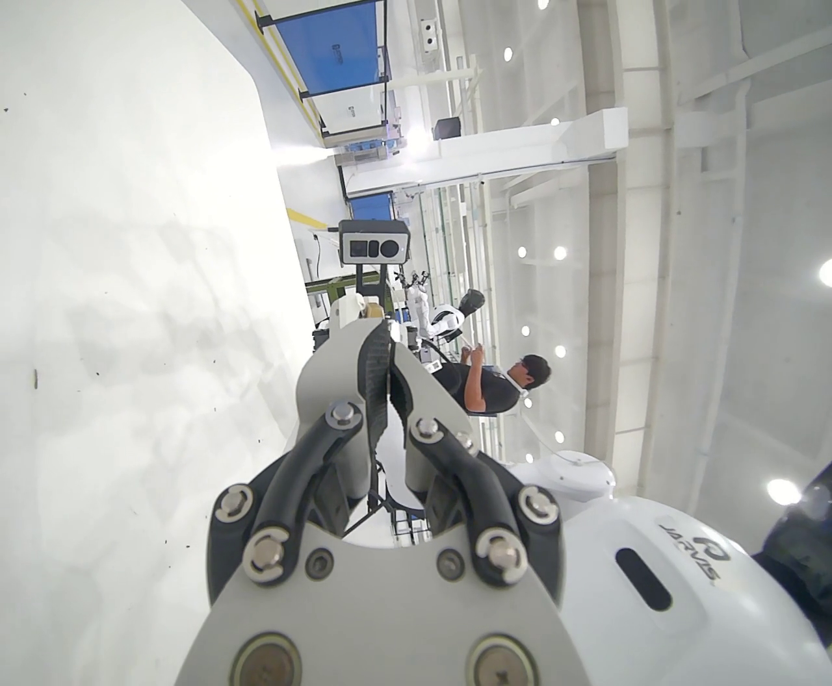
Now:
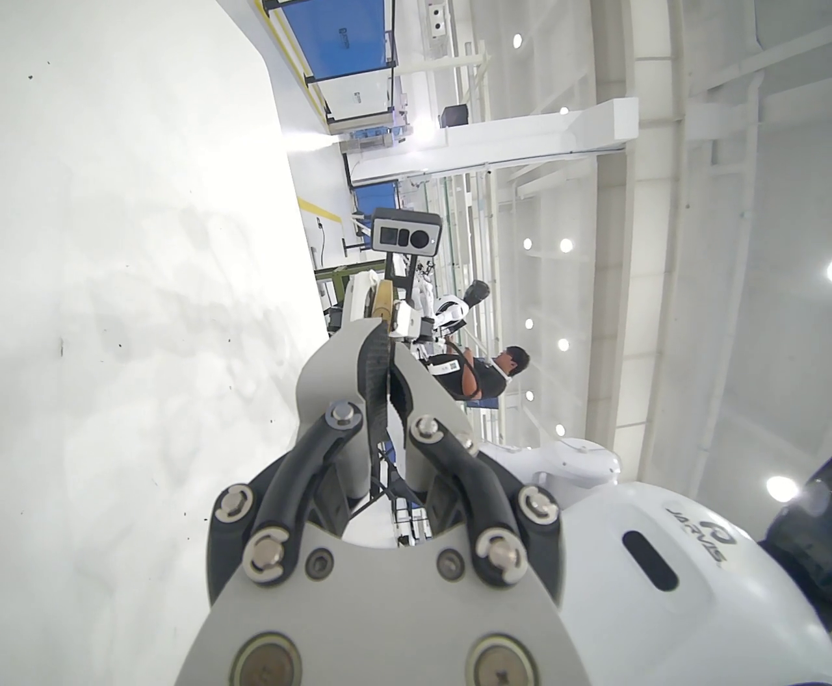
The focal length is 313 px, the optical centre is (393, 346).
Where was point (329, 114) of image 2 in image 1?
[324, 128]
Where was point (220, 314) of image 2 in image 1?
[205, 332]
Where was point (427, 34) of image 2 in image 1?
[419, 49]
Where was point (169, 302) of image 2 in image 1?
[151, 322]
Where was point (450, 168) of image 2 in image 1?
[444, 179]
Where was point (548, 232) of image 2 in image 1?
[542, 240]
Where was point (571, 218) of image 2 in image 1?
[564, 226]
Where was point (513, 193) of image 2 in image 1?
[507, 203]
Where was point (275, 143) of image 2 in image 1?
[265, 158]
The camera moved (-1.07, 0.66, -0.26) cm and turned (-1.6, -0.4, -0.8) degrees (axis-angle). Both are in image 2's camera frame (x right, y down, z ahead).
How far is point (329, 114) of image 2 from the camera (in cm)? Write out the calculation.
Same point in image 1: (324, 128)
Lens distortion: small
With the camera's turn undone = (324, 128) rotated by (1.6, 0.4, 0.8) degrees = (328, 114)
Disparity in x = 328 - 329 = -1 px, too small to triangulate
Estimated depth ≈ 434.9 cm
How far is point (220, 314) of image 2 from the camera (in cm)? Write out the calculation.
Same point in image 1: (205, 332)
Lens distortion: small
With the camera's turn undone = (205, 332) rotated by (1.6, 0.4, 0.8) degrees = (208, 321)
Disparity in x = 208 - 220 = -12 px
Pixels from centre = 208 - 393 = -185 px
Depth = (focal length * move right - pixels from centre * move ahead) / disparity = (313 * (-1.07) - (-185) * (-0.26)) / (-12) = (-334.91 - 48.1) / (-12) = -383.01 / (-12) = 31.9 cm
